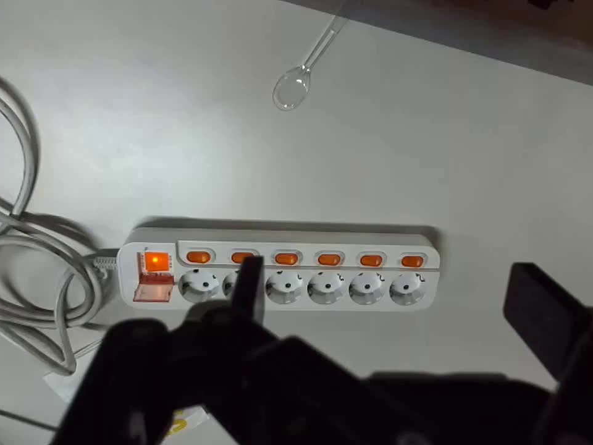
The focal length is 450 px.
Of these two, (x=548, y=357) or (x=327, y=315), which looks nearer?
(x=548, y=357)

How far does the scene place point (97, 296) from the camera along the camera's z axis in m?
0.456

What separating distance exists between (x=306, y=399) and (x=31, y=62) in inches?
16.23

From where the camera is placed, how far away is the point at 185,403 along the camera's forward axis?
0.116m

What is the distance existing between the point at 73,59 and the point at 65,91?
2.8 cm

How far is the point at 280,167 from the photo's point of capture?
0.441 m

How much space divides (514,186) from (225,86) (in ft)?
1.016

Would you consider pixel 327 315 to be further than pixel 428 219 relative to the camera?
Yes

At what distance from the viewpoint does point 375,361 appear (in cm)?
55.6

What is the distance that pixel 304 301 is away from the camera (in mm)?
467

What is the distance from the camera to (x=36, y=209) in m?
0.441

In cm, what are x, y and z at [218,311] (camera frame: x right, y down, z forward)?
(-2.0, 2.3, 11.7)

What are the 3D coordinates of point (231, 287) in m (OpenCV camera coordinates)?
(-0.067, 0.066, 0.465)

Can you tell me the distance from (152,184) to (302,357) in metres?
0.379

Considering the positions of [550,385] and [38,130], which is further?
[550,385]

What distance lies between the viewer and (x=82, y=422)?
0.080 m

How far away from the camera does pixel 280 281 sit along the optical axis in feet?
1.536

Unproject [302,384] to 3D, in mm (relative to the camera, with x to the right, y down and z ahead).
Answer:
(1, 30, 85)

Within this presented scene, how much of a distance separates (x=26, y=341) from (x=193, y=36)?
0.342 metres

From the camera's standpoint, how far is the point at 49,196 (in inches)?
17.19

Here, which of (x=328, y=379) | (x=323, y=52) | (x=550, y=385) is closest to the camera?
(x=328, y=379)

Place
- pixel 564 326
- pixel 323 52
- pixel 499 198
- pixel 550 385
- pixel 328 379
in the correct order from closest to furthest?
pixel 328 379, pixel 564 326, pixel 323 52, pixel 499 198, pixel 550 385
